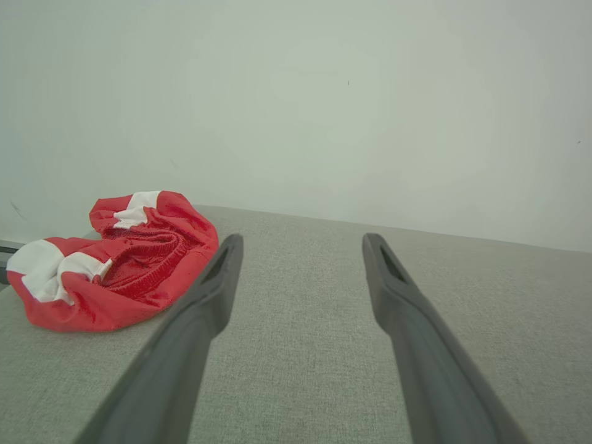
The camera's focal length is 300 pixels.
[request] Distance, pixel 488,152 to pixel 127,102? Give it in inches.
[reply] 32.7
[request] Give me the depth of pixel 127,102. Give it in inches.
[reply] 27.1
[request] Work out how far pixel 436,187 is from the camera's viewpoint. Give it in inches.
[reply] 28.3
